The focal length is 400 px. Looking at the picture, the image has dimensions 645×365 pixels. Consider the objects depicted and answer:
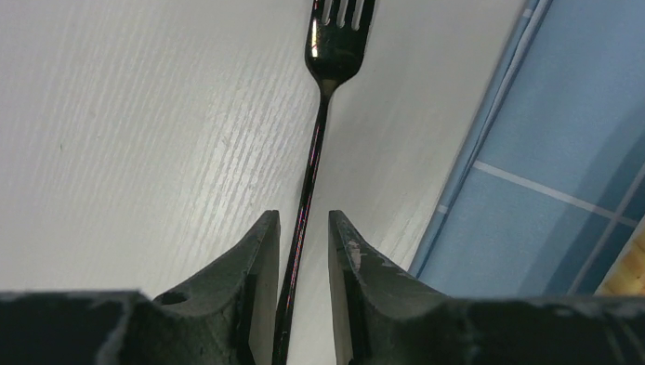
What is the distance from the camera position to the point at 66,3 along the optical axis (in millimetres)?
161

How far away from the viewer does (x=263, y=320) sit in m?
0.100

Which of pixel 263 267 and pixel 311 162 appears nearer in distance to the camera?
pixel 263 267

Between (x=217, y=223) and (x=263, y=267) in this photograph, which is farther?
(x=217, y=223)

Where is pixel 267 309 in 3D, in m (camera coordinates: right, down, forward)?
(-0.015, 0.035, 0.110)

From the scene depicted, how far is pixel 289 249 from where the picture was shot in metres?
0.181

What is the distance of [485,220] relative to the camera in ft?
0.557

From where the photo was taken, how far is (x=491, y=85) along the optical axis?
15.8cm

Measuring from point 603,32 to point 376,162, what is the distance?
3.79 inches

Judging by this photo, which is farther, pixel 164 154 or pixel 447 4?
pixel 164 154

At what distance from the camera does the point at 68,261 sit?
0.624ft

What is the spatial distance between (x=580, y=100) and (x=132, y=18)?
182 mm

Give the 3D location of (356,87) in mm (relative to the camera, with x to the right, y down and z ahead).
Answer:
(13, -38, 162)

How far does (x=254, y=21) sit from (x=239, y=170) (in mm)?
62

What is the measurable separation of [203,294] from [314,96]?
0.353ft

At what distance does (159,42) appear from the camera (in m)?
0.163

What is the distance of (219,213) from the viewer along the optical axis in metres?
0.179

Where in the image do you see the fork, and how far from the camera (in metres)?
(335, 48), 0.157 metres
